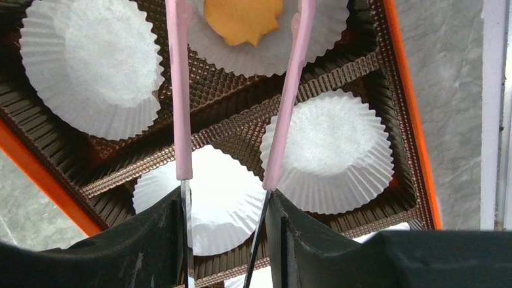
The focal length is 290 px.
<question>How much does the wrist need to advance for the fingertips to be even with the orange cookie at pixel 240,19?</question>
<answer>around 6.4 cm</answer>
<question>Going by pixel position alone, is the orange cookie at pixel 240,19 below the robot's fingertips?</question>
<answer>no</answer>
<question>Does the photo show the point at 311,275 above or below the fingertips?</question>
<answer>below</answer>
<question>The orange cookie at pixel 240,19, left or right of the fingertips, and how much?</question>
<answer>right: 0.6 cm</answer>
